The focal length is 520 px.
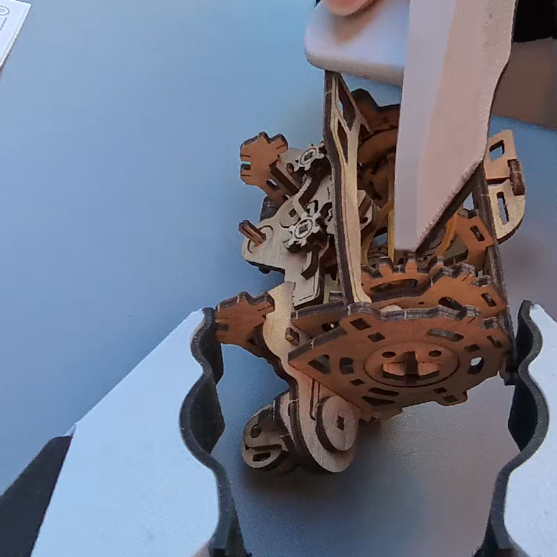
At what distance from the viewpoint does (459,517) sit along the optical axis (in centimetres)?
15.2

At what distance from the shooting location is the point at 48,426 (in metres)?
0.157

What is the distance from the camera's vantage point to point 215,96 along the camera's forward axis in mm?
255

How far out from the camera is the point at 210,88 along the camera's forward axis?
0.258 metres

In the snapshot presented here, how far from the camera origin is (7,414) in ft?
0.516

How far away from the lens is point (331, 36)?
0.147m

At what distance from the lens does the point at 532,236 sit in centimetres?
23.6

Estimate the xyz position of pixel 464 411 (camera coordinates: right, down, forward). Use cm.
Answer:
(6.9, 4.9, 17.5)

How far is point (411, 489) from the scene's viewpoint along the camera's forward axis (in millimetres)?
156

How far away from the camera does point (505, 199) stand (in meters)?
0.153

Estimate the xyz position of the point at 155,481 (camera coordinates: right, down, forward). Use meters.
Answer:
(-0.018, 0.032, 0.081)

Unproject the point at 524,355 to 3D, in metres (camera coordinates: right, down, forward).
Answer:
(0.059, 0.019, 0.114)
